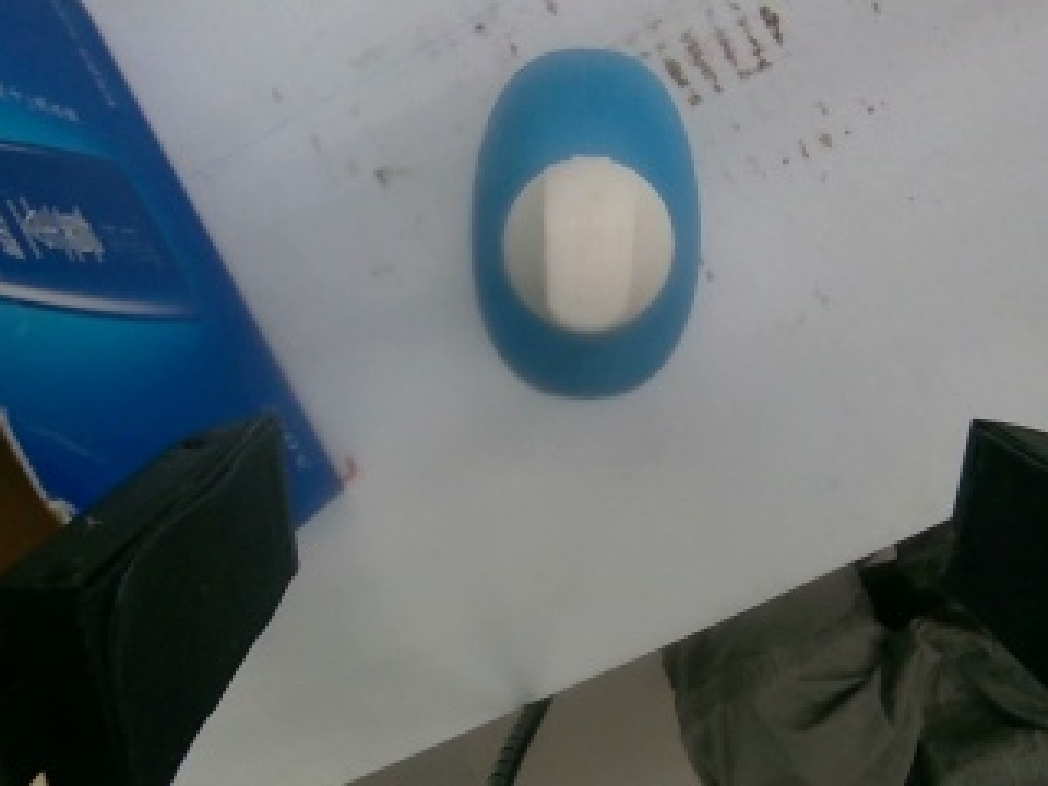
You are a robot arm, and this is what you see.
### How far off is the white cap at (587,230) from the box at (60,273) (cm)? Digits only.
17.6

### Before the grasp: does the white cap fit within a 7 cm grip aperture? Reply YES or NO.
YES.

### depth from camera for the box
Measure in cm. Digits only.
21.2

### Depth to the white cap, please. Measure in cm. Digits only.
12.6

